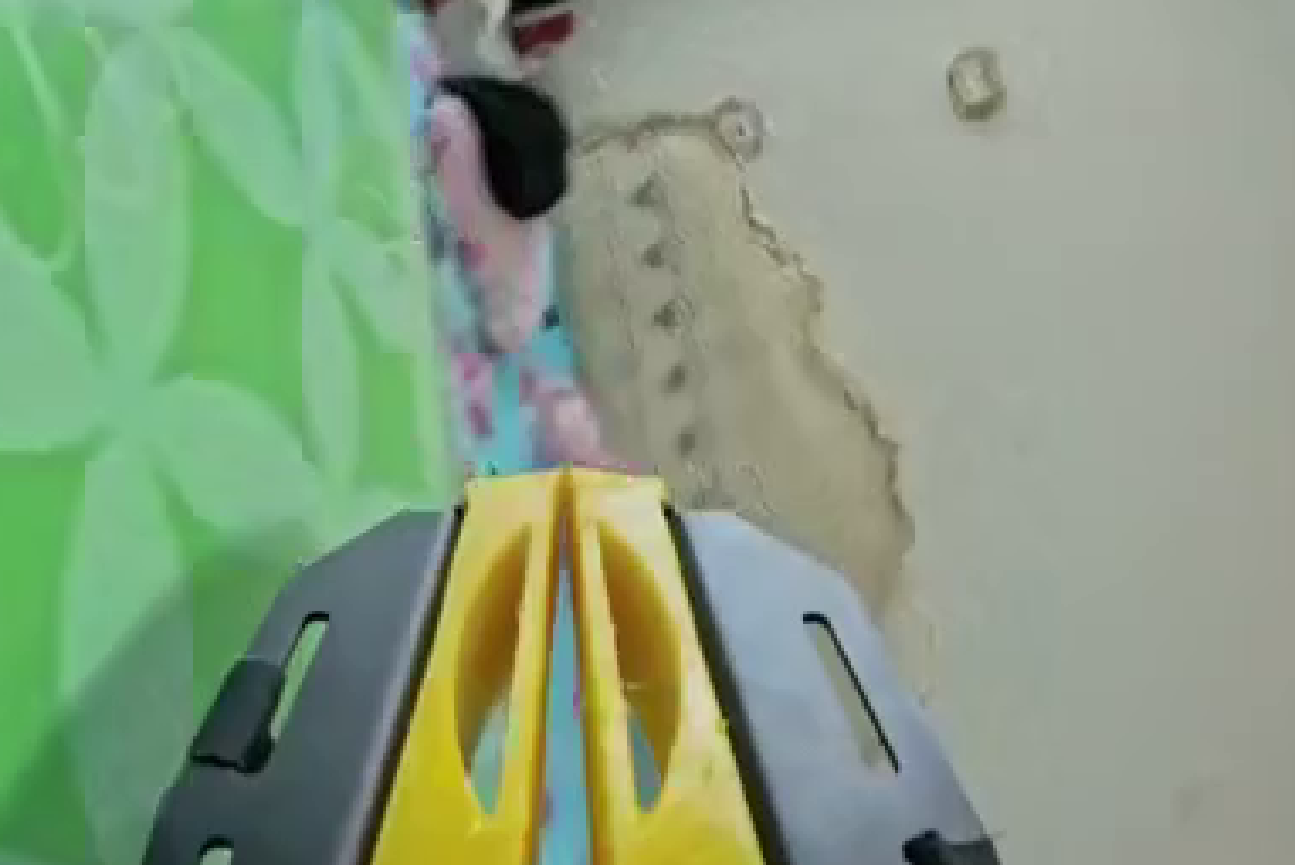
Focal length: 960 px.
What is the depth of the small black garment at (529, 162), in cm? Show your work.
Real size ≈ 26.7 cm
Edge pixels: (493, 80), (551, 210)
Apparent size = √((551 - 493)² + (210 - 80)²) = 142 px
Distance from the camera = focal length · real size / apparent size = 960 · 26.7 / 142 = 180.5 cm
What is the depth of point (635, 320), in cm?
244.9
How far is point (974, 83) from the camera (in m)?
2.659
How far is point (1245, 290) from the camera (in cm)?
248.0
